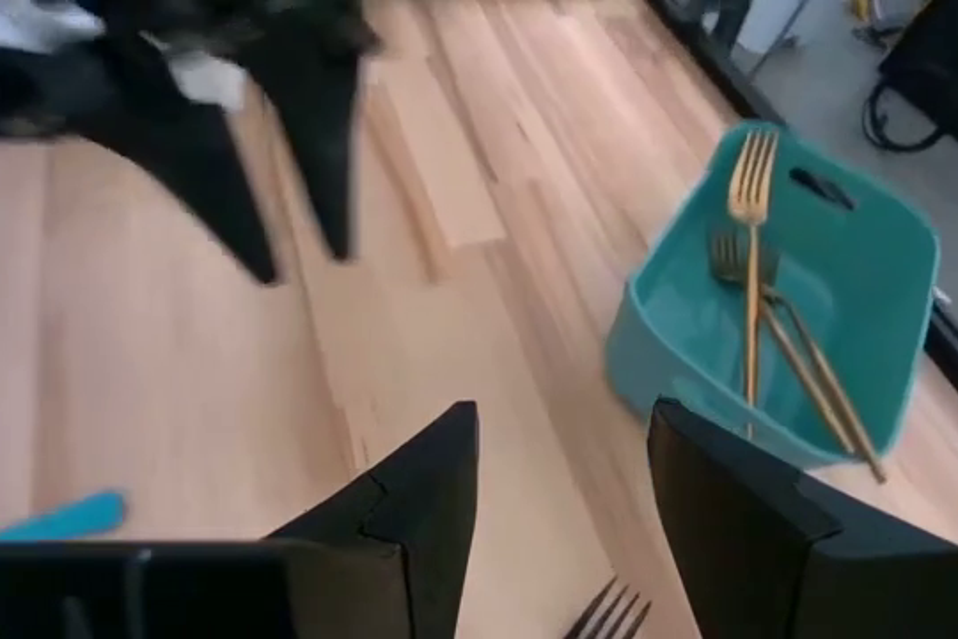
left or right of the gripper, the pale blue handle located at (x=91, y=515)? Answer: Left!
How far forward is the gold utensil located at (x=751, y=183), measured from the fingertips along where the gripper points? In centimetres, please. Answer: The gold utensil located at (x=751, y=183): 29.1cm.
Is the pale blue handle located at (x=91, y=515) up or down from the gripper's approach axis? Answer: Go down.
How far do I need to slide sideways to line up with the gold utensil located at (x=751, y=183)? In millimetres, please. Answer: It's 144mm right.
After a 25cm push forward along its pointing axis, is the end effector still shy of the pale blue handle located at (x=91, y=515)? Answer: No
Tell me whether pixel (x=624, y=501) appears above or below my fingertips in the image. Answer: Pixel (x=624, y=501) appears below the fingertips in the image.
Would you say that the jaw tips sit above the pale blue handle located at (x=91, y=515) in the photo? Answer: Yes.
